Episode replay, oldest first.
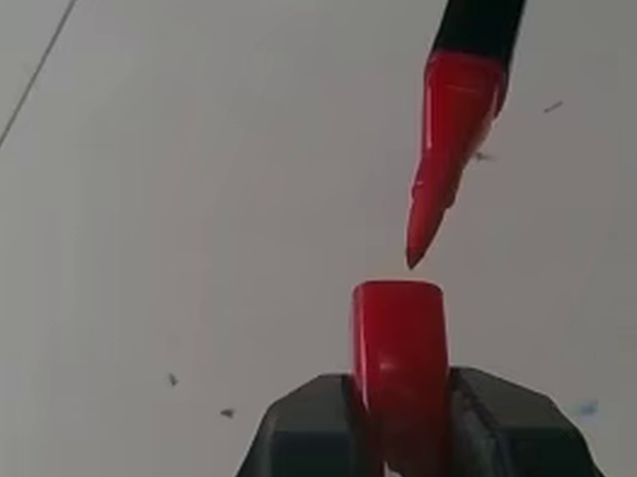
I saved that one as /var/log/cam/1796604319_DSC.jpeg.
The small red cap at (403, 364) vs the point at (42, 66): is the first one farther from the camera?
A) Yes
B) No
B)
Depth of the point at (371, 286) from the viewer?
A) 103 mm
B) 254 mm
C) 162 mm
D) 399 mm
A)
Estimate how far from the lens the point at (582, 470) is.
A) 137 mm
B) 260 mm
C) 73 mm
C)
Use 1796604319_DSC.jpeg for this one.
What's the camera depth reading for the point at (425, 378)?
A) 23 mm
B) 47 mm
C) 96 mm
C)
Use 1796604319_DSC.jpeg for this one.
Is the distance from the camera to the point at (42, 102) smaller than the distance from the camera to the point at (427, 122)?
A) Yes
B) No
B)
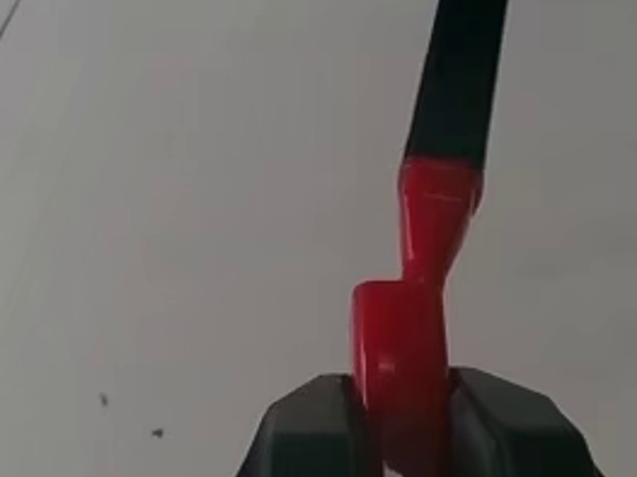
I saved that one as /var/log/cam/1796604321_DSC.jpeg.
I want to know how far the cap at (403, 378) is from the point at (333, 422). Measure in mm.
16 mm
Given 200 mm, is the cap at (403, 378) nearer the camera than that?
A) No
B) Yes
B)
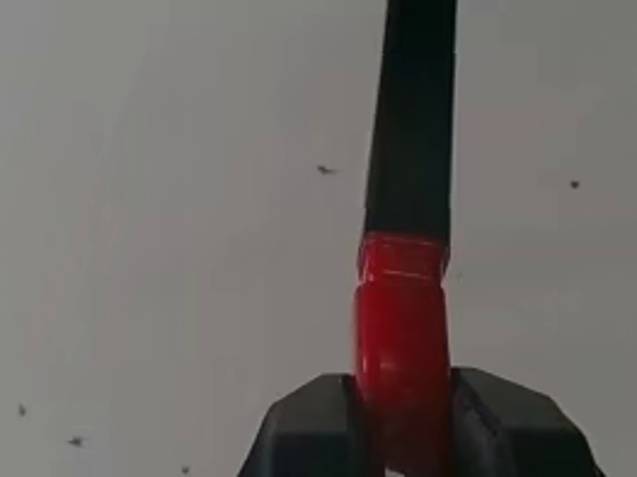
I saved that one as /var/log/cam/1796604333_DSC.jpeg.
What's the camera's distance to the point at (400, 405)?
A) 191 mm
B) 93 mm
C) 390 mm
B)
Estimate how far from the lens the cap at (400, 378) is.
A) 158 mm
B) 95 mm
B)
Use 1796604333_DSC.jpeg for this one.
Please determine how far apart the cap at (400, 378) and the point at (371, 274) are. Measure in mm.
12 mm
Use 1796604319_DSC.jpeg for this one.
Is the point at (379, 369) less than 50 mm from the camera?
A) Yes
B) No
B)
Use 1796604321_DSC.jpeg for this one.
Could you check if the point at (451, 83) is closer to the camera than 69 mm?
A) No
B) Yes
A)
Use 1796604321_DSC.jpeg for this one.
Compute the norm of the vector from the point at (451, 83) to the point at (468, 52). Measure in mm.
5 mm
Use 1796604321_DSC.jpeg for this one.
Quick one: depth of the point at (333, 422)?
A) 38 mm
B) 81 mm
B)
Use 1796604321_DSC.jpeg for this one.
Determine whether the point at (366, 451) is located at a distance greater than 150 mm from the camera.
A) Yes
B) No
B)
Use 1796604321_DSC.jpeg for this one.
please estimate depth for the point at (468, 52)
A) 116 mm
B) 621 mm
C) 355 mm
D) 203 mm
A)
